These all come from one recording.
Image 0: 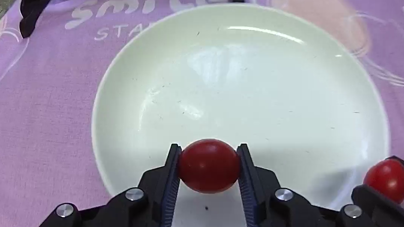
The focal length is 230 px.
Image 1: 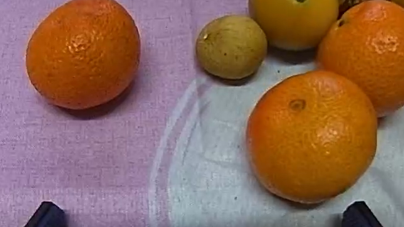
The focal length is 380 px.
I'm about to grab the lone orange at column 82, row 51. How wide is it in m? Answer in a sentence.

The real-world width of the lone orange at column 82, row 51 is close to 0.043 m.

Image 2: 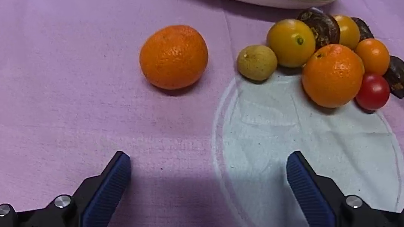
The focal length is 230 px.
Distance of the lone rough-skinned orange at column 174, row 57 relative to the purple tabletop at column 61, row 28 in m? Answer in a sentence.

As the crow flies, the purple tabletop at column 61, row 28 to the lone rough-skinned orange at column 174, row 57 is 0.131 m.

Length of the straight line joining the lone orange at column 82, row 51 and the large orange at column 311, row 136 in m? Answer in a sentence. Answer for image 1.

The straight-line distance between the lone orange at column 82, row 51 and the large orange at column 311, row 136 is 0.077 m.

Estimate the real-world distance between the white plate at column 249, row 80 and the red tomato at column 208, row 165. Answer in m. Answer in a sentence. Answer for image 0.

The Euclidean distance from the white plate at column 249, row 80 to the red tomato at column 208, row 165 measures 0.134 m.

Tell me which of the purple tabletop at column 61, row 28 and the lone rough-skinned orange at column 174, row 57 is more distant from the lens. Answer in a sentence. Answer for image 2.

Of the purple tabletop at column 61, row 28 and the lone rough-skinned orange at column 174, row 57, the one sitting further away is the purple tabletop.

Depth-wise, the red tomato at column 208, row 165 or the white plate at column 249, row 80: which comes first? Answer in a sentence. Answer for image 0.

Between the red tomato at column 208, row 165 and the white plate at column 249, row 80, the lens is nearest to the red tomato.

